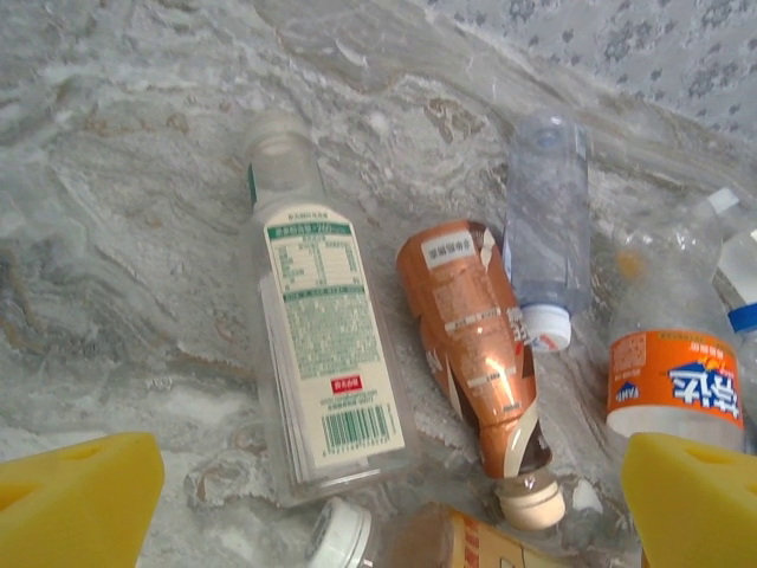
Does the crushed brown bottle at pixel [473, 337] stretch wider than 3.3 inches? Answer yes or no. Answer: no
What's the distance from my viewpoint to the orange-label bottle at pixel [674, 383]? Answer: ~10.1 inches
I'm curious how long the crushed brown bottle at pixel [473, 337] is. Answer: ~6.4 inches
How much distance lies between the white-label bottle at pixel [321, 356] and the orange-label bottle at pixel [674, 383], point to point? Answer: ~7.9 inches
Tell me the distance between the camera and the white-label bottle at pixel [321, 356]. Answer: ~7.5 inches
